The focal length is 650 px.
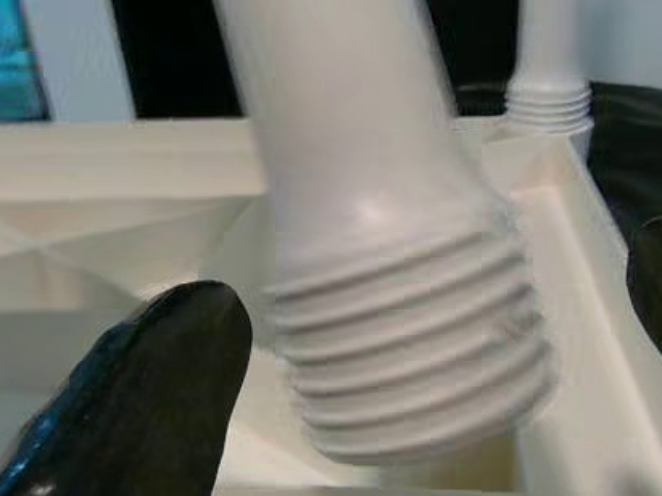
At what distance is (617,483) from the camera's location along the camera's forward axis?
0.182 meters

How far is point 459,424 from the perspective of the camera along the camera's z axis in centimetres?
9.9

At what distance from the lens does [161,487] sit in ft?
0.245

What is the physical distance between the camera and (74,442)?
0.217 feet

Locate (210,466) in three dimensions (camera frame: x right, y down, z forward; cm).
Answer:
(-1.5, 2.8, 8.6)

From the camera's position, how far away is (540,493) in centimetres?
17.6

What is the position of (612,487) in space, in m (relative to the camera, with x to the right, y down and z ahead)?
(0.079, 0.067, 0.181)

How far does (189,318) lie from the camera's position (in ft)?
0.286

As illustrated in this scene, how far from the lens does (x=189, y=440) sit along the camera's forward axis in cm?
8.1

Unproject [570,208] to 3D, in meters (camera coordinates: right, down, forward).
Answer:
(0.125, -0.020, 0.329)

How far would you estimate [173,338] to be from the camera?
0.082 meters

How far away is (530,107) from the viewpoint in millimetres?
335
